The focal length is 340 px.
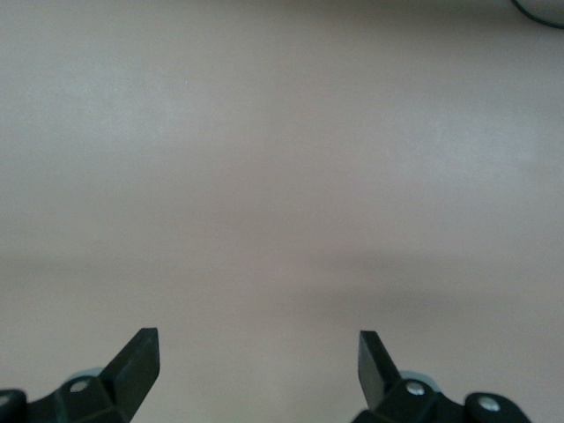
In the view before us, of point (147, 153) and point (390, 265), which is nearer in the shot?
point (147, 153)

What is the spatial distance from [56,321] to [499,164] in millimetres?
838

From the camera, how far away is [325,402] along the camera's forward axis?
25.48 inches

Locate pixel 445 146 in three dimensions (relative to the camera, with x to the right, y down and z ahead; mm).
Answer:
(286, -118, 603)

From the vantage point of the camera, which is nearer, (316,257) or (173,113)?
(173,113)

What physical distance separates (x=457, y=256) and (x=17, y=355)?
0.812 meters

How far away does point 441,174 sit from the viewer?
608 mm

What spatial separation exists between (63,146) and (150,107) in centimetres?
15.7

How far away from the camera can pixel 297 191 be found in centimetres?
59.4

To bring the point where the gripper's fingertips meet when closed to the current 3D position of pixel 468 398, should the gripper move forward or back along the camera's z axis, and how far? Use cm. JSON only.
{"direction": "back", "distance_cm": 6.5}

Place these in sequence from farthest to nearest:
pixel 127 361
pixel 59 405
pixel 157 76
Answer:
pixel 157 76 > pixel 127 361 > pixel 59 405

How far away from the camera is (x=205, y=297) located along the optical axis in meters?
0.607

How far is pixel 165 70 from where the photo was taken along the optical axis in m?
0.553

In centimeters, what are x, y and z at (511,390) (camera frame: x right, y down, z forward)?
(45.2, 35.4, 67.2)

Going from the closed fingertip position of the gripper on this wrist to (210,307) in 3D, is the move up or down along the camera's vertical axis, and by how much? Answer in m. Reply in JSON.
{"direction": "down", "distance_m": 0.111}

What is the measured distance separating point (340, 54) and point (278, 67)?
10.8cm

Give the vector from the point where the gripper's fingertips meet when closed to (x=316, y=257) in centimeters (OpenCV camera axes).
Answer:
(6.9, 2.1, 44.7)

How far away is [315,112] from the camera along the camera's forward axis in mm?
580

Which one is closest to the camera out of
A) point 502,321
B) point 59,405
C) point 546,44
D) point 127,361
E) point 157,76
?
point 59,405

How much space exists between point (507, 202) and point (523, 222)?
0.173ft

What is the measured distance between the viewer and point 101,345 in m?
0.605

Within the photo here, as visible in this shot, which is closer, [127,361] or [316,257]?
[127,361]

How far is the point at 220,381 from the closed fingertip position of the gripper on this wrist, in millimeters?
539

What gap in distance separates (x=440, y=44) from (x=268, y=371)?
65.7cm

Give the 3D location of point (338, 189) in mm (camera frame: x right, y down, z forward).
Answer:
(96, -40, 599)

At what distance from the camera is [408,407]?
0.096 m

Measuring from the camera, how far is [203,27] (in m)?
0.549
